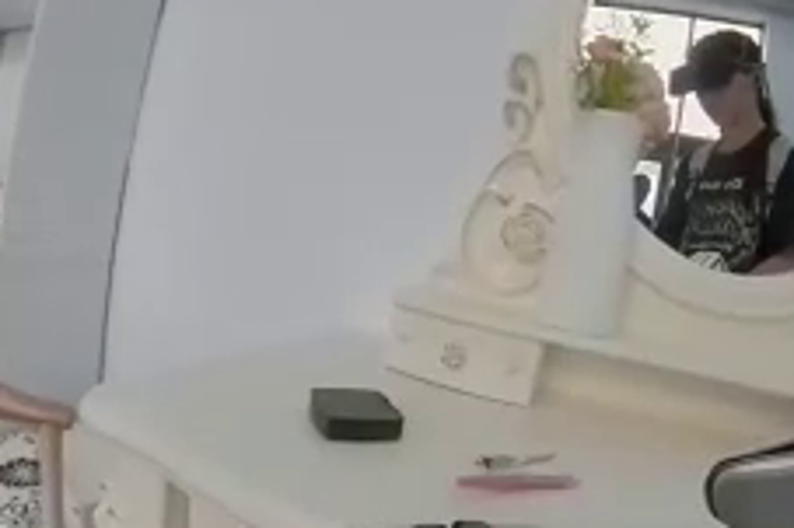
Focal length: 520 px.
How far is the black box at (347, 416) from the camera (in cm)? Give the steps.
Actual span ~ 7.1 cm
Endpoints: (309, 416), (400, 416)
Apparent span = 400 - 309 = 91 px
Distance = focal length * actual span / apparent span = 520 * 7.1 / 91 = 40.6 cm
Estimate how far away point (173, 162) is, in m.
0.91
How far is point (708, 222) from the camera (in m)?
0.62
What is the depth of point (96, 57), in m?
0.82
